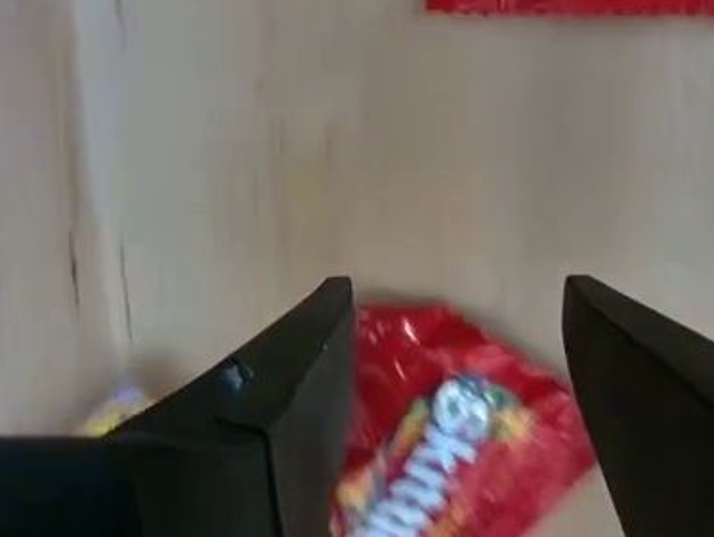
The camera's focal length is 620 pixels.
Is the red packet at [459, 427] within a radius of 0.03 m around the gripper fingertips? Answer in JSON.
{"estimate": false}

